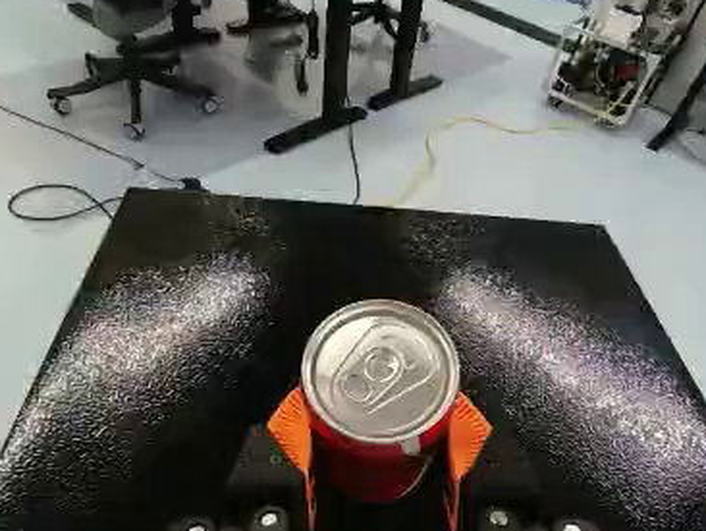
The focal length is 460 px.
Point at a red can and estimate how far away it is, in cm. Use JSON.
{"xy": [382, 369], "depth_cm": 17.3}
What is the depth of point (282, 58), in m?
2.554
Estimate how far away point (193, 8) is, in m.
2.345
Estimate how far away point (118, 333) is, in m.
0.316
